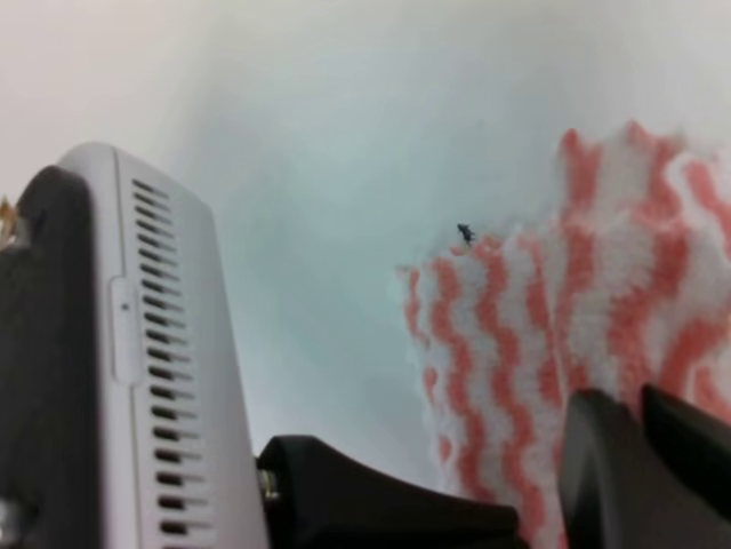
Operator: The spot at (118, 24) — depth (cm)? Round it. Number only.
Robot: 29
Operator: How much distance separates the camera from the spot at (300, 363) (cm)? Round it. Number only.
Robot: 24
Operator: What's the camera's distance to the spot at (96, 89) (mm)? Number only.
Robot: 290
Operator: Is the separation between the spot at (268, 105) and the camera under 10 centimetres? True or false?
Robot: False
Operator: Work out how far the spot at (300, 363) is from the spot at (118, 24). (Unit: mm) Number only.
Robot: 162
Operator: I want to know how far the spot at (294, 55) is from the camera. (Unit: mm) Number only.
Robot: 245
